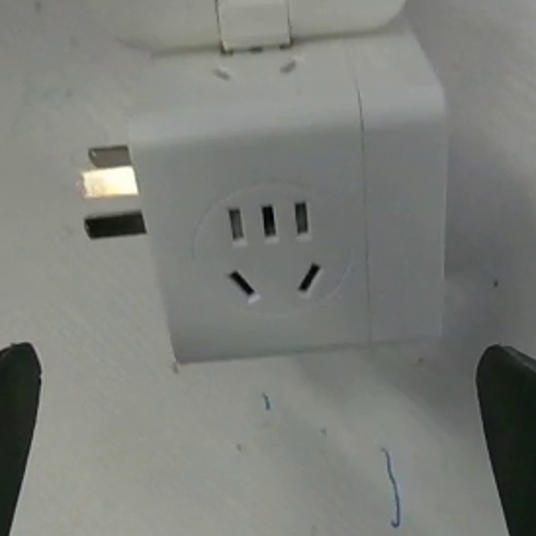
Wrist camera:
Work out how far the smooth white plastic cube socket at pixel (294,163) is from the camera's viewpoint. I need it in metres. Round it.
roughly 0.14m

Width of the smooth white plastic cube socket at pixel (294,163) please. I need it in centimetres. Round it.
roughly 6cm

